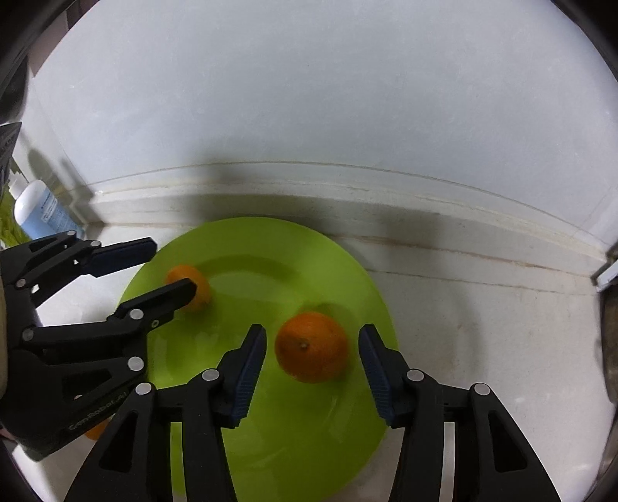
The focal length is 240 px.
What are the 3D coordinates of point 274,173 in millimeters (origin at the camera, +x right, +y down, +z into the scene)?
(-28, -68, 166)

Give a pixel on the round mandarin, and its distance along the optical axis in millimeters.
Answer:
[311,346], 100 millimeters

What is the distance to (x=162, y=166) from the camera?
0.552ft

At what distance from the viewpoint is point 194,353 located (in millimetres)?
148

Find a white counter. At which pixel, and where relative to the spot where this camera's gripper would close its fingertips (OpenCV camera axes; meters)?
(483, 328), offset (0.138, 0.015, 0.024)

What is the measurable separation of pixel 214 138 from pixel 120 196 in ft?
0.485

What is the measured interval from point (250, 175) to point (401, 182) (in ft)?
0.372

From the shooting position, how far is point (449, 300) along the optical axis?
6.60 inches

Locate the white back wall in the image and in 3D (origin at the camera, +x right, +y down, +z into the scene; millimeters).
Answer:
(309,97), at (-2, -98, 114)

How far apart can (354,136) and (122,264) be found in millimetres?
172

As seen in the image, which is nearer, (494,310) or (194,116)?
(194,116)

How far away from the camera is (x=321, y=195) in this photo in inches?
6.55

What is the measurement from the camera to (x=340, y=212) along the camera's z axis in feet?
0.576

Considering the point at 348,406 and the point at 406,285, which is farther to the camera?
the point at 406,285

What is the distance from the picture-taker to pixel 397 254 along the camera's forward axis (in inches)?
7.49

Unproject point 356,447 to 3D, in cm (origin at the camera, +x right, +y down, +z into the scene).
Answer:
(2.5, 10.4, 10.5)

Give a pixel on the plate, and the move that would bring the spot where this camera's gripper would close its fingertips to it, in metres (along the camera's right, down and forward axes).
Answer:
(270, 239), offset (-0.033, -0.056, 0.050)

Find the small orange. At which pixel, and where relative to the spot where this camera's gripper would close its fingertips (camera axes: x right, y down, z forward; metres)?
(202,293), offset (-0.079, -0.017, 0.027)

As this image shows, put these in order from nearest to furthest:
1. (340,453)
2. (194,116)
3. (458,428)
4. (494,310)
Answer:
(458,428)
(340,453)
(194,116)
(494,310)

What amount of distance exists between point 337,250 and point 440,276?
0.092m

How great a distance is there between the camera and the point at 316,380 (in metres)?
0.104

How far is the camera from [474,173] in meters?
0.134
